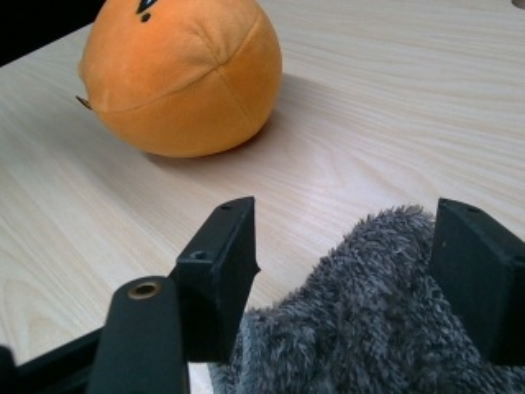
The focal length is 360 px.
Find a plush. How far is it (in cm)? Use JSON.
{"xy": [181, 61], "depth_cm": 18.6}
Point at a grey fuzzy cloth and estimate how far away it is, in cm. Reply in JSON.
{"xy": [361, 334], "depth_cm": 11.2}
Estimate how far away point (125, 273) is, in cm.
20.1
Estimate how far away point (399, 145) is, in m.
0.229
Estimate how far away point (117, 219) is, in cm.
23.2
